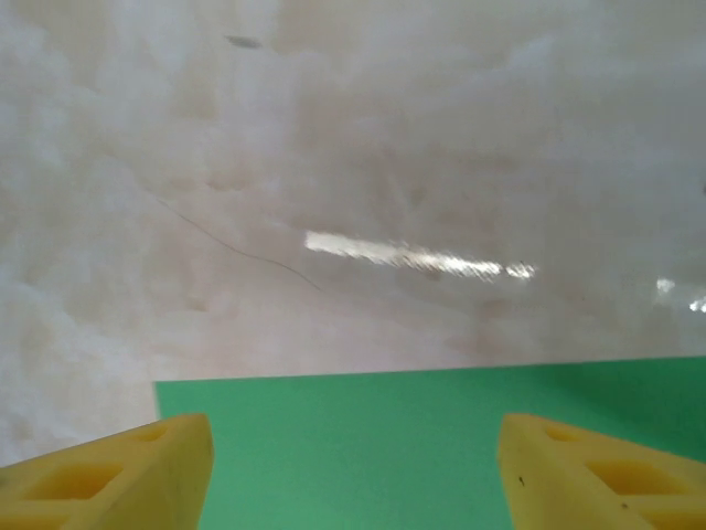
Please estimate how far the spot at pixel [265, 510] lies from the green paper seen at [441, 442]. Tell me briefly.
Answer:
About 7.3 cm apart.
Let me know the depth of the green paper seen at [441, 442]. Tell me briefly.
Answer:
12.2 cm or so.
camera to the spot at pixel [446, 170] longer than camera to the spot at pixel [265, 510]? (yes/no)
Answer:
no
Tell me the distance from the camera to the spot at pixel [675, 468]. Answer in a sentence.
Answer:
It's 6.6 cm away.
